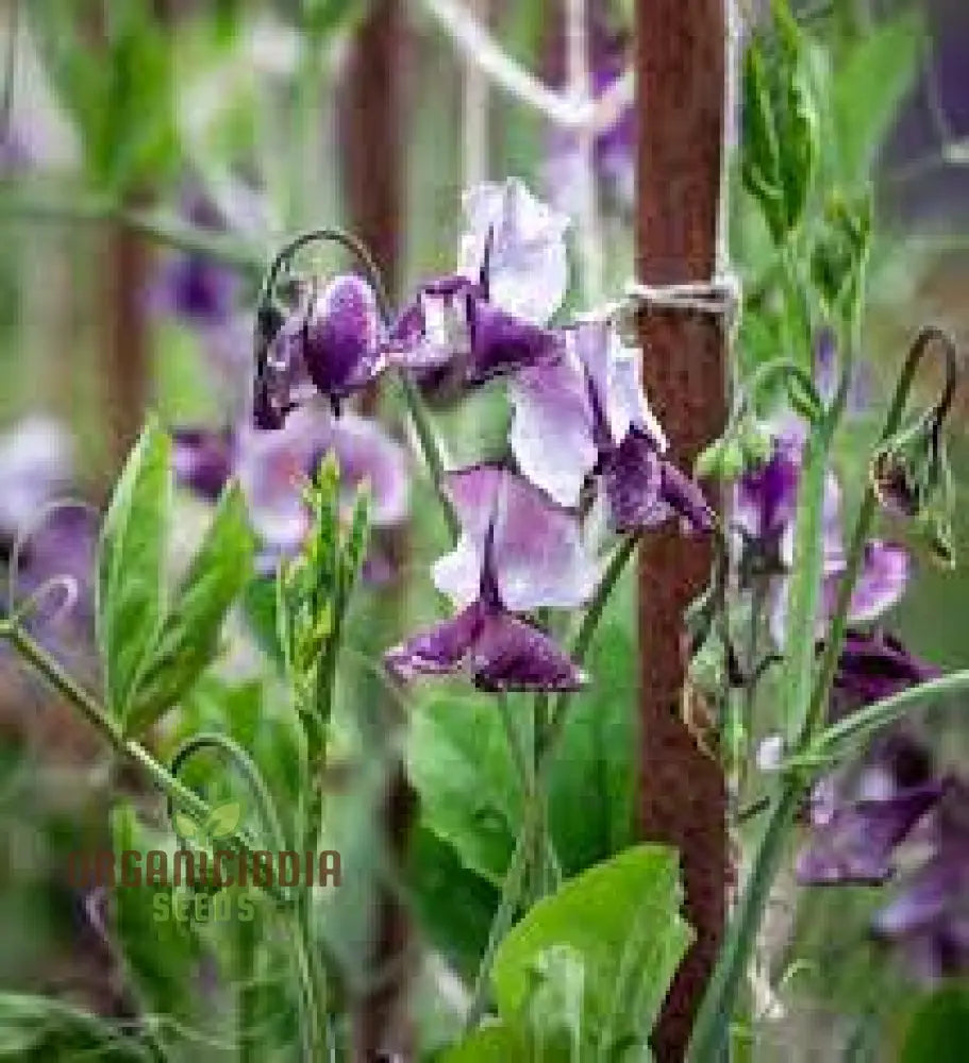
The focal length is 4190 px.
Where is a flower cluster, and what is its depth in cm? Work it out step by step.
Location: (548, 431)
Edge pixels: (467, 192), (582, 677)
Size in pixels = √((582 - 467)² + (677 - 192)²) = 498 px
Actual size ≈ 8.6 cm
Depth = focal length · actual size / size in pixels = 4190 · 8.6 / 498 = 72.4 cm
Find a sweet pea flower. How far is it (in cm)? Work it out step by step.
Location: (780, 529)
Edge pixels: (752, 470), (873, 619)
Size in pixels = √((873 - 752)² + (619 - 470)²) = 192 px
Actual size ≈ 3.6 cm
Depth = focal length · actual size / size in pixels = 4190 · 3.6 / 192 = 78.6 cm
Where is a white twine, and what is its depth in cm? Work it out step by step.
Location: (688, 296)
Edge pixels: (625, 296), (739, 297)
Size in pixels = √((739 - 625)² + (297 - 296)²) = 114 px
Actual size ≈ 2.1 cm
Depth = focal length · actual size / size in pixels = 4190 · 2.1 / 114 = 77.2 cm
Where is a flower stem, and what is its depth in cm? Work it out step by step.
Location: (541, 779)
Edge pixels: (465, 1030), (627, 537)
Size in pixels = √((627 - 465)² + (1030 - 537)²) = 519 px
Actual size ≈ 9.4 cm
Depth = focal length · actual size / size in pixels = 4190 · 9.4 / 519 = 75.9 cm
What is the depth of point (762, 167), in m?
0.768
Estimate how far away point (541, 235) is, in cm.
72.7
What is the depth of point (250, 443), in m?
0.943
